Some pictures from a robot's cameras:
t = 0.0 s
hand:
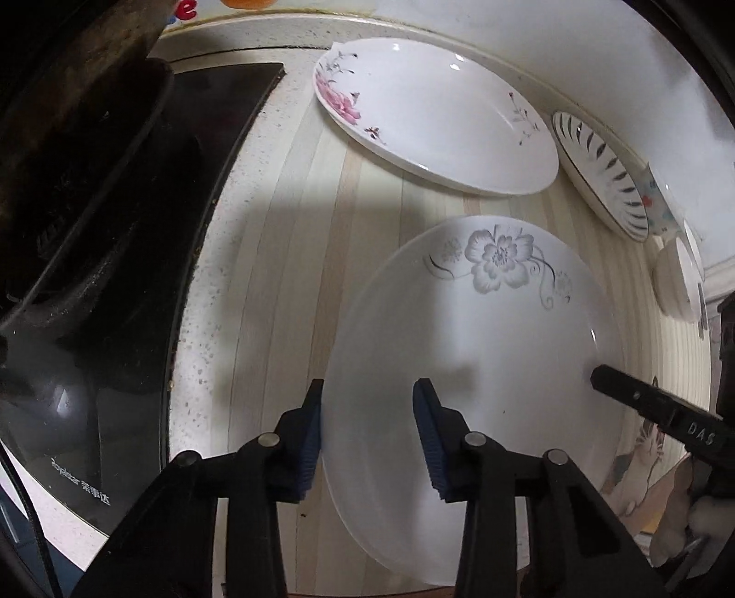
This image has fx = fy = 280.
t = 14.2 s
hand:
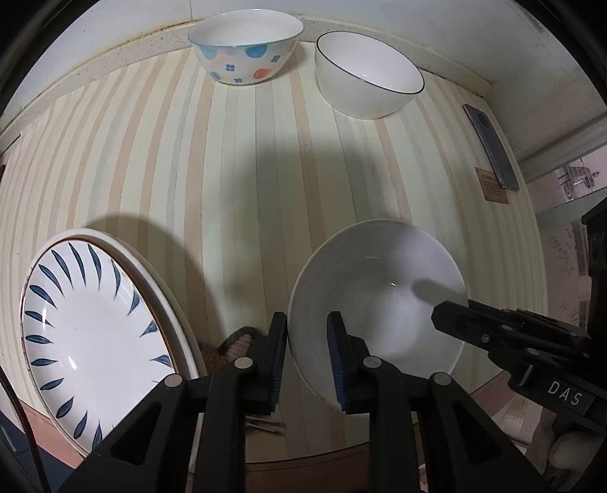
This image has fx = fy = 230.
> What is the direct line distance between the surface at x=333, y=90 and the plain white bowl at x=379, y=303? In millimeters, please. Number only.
191
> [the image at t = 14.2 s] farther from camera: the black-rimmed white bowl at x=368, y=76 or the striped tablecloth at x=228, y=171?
black-rimmed white bowl
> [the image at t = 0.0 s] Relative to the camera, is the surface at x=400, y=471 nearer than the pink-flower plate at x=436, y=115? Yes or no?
Yes
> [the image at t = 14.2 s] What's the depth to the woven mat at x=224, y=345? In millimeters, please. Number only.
151
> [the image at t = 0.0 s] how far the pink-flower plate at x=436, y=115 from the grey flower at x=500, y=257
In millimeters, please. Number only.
150
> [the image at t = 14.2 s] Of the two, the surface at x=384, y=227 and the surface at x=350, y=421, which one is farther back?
surface at x=350, y=421
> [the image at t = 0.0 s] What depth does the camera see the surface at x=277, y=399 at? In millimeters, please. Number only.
130
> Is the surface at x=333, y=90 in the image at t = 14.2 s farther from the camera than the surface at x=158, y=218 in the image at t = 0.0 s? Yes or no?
Yes
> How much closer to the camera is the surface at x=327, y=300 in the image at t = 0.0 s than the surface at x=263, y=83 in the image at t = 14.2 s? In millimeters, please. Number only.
47
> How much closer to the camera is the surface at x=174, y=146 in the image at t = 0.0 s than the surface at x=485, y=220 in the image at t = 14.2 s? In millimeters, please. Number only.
76
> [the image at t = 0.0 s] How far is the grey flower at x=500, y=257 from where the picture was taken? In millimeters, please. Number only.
149
